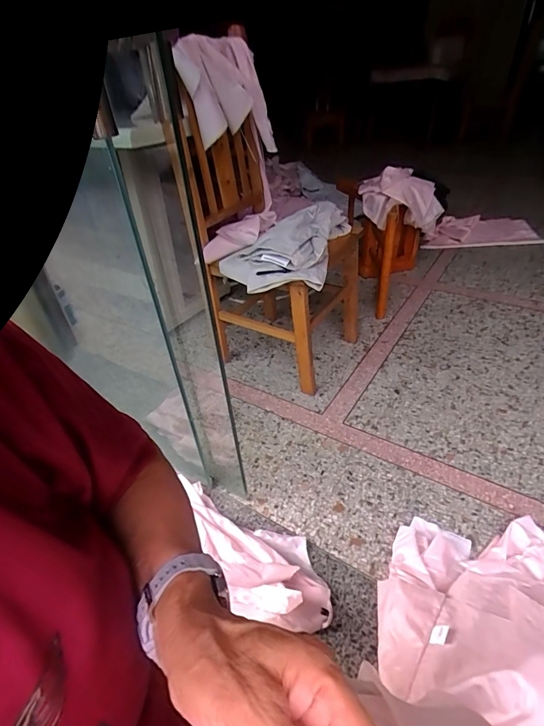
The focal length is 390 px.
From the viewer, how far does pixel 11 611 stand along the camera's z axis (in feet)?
0.67

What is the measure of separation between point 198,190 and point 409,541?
1039 mm

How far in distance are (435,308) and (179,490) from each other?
1.39m

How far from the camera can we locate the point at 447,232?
185.0cm

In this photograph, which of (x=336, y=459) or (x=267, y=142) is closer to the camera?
(x=336, y=459)

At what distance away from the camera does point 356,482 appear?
0.98 meters

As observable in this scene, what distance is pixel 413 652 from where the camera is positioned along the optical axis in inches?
24.21

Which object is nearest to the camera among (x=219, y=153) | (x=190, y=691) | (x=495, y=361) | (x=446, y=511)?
(x=190, y=691)

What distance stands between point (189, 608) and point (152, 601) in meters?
0.04

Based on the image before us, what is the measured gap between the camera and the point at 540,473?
95.1 centimetres

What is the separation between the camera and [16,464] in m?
0.23

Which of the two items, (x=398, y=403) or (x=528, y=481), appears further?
(x=398, y=403)

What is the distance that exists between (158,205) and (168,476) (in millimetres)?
1250

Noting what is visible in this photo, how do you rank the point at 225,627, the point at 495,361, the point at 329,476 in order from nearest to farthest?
1. the point at 225,627
2. the point at 329,476
3. the point at 495,361

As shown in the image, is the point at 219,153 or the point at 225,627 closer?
the point at 225,627

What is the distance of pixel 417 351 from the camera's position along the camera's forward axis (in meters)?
1.34

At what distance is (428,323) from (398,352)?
7.48 inches

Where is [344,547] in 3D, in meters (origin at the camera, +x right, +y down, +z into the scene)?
(0.159, 0.405, 0.861)

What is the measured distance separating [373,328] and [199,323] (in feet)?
2.13

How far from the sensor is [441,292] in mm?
1572

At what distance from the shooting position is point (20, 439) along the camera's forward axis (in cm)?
23.7

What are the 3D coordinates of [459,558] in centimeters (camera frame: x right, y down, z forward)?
(38.5, 40.2, 80.8)

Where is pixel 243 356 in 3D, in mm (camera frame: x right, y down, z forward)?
(-101, -23, 1393)
